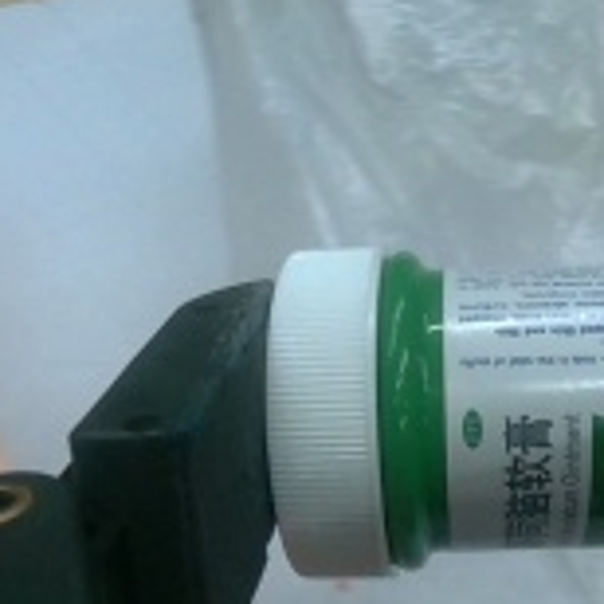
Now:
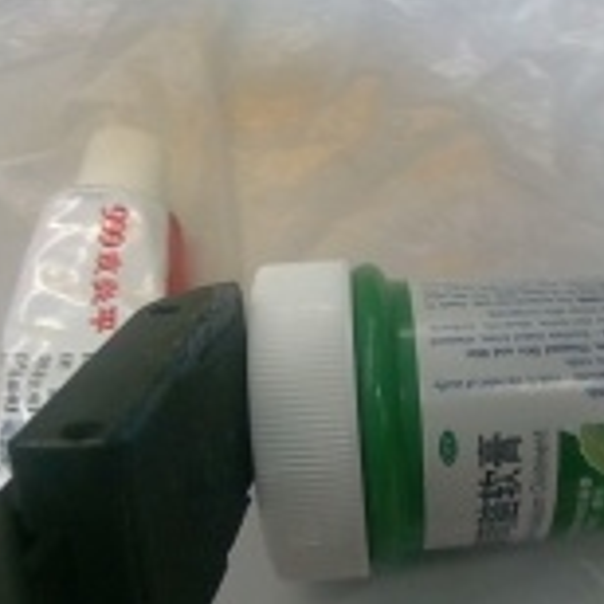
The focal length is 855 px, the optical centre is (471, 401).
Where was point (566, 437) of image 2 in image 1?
moved
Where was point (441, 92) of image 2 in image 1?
out of view
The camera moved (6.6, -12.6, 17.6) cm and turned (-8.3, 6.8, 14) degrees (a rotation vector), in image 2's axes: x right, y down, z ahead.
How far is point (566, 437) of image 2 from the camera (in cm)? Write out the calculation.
Match in image 1: it moved, so can't triangulate
Depth by eye ≈ 9.8 cm
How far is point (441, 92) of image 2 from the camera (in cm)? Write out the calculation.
Match in image 1: out of view, so can't triangulate
Depth by eye ≈ 17.5 cm
